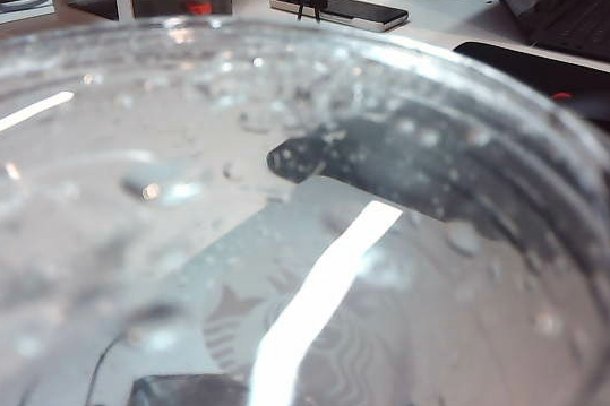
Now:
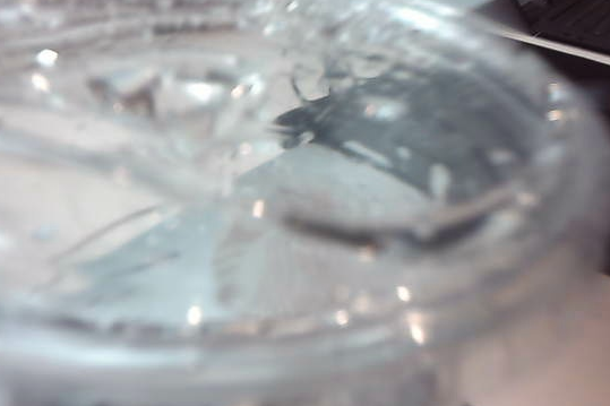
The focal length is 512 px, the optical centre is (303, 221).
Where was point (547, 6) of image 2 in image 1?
[539, 14]
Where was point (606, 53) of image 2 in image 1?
[605, 61]
